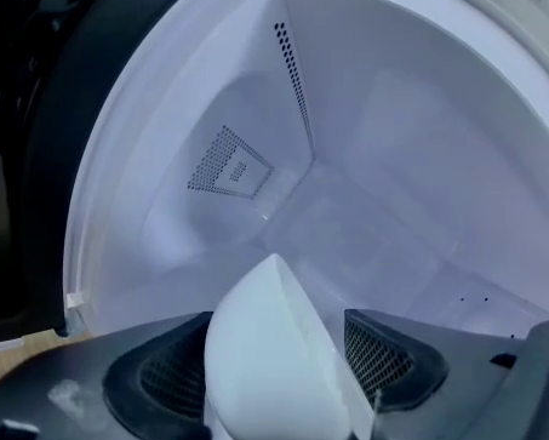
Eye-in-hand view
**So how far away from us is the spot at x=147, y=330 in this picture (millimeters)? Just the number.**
58

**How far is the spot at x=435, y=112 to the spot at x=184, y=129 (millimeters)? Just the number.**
139

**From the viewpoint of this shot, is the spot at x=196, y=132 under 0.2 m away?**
Yes.

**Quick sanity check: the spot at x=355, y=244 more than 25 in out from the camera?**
No.

